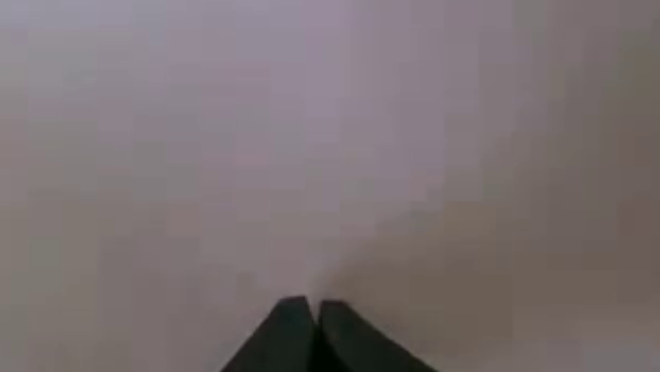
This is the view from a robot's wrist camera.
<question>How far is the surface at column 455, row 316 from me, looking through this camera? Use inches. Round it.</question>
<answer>I'd estimate 4 in.</answer>
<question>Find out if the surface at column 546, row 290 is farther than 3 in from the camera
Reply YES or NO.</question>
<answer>YES</answer>
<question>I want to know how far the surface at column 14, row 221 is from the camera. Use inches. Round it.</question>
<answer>Depth: 4 in.</answer>
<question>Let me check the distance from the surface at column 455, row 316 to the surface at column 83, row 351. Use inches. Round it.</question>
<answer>About 2 in.</answer>
